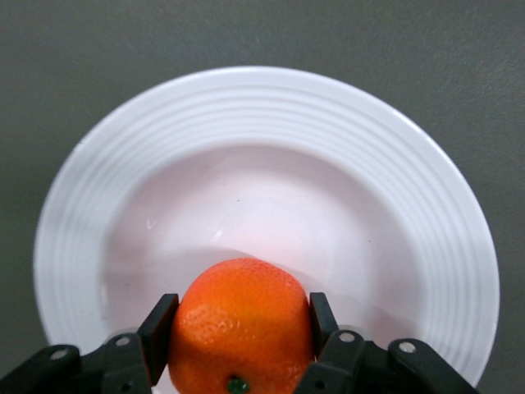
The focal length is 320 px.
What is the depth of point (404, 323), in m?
0.158
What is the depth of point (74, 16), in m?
0.160
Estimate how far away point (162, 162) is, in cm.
14.9
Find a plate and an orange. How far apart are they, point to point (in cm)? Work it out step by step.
Plate: at (271, 132), depth ≈ 14.0 cm
Orange: at (241, 326), depth ≈ 12.3 cm
Offset across the image ≈ 8.0 cm
Depth offset = 14.0 - 12.3 = 1.7 cm
Straight-line distance = √(offset across the image² + depth offset²) = √(8.0² + 1.7²) = 8.2 cm
